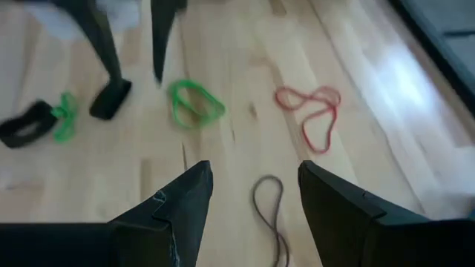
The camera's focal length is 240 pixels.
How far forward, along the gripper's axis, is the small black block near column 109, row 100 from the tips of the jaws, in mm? About 154 mm, forward only.
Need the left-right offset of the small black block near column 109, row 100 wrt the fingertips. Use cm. Approximately 14.5 cm left.
